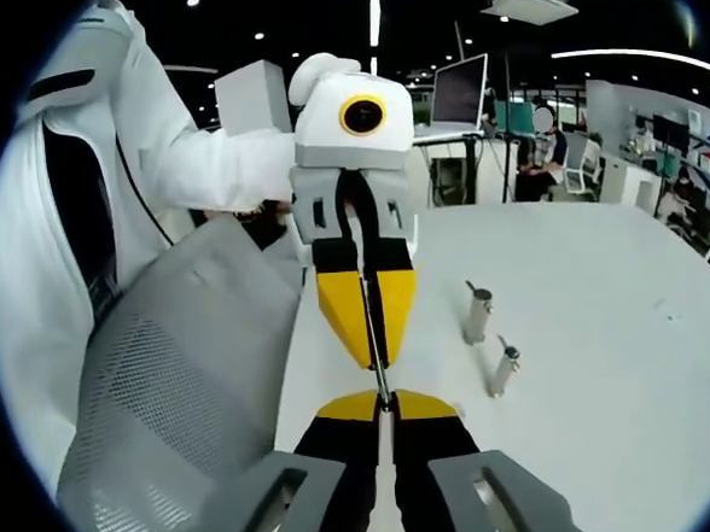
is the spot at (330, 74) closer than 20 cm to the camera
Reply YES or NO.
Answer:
YES
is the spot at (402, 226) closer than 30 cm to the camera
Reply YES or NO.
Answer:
YES
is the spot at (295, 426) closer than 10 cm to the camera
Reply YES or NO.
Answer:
NO
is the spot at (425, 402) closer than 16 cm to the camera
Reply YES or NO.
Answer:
YES
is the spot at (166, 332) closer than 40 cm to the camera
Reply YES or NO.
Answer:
YES
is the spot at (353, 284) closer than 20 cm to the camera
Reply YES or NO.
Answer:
YES
